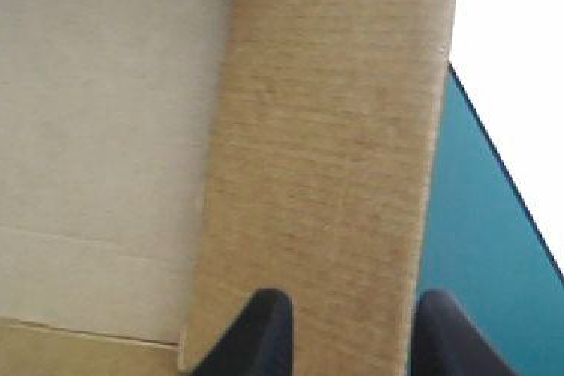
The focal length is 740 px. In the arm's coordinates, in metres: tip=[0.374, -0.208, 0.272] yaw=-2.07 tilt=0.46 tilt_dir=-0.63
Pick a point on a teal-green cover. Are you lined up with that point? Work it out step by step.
Teal-green cover: pixel (485, 250)
Spot straight below the gripper: (314, 266)
Offset right in the image ≈ 0.075 m
Offset up in the image ≈ 0.008 m
Image right, in the arm's axes = (cos(yaw), sin(yaw)) = (cos(-2.07), sin(-2.07)) = (-0.479, -0.878)
Image up, in the arm's axes = (-sin(yaw), cos(yaw)) = (0.878, -0.479)
Move = offset right * image right + offset up * image up = 0.075 * (-0.479, -0.878) + 0.008 * (0.878, -0.479) = (-0.029, -0.070) m
Goal = tip + move = (0.374, -0.208) + (-0.029, -0.070) = (0.345, -0.278) m
Length of the move = sqrt((-0.029)^2 + (-0.070)^2) = 0.076 m
Lined up (within 0.02 m)? 0.076 >= 0.02, so no
